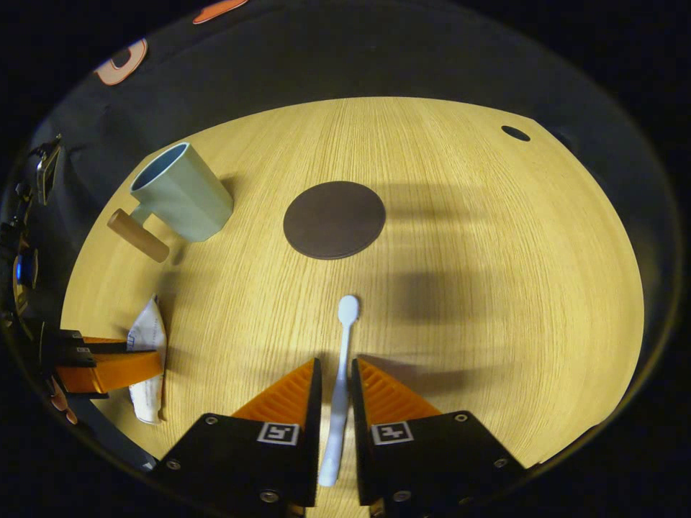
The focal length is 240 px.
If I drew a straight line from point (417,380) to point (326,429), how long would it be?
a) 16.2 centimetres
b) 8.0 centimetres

b

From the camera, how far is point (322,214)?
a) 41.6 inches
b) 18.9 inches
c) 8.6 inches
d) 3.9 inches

c

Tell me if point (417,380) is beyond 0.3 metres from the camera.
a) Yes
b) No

b

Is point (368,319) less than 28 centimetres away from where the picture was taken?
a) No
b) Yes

b

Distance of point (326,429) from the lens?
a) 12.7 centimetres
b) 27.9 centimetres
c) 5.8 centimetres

a

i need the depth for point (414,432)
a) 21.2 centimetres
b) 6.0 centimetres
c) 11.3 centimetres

b

